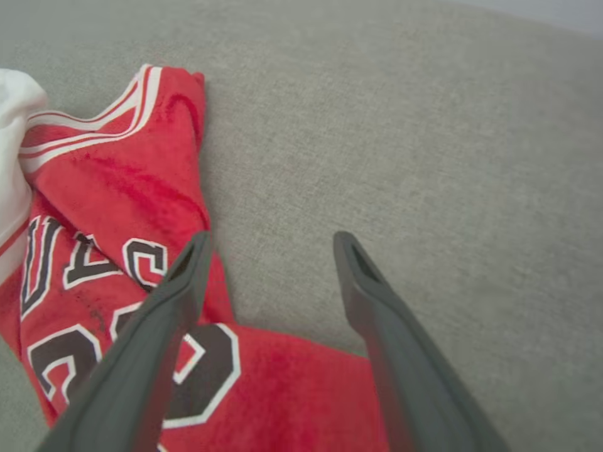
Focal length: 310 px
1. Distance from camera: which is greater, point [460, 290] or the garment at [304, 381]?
Point [460, 290]
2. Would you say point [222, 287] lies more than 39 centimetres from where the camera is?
No
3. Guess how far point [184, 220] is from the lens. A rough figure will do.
17 centimetres
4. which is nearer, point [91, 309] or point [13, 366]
Point [91, 309]
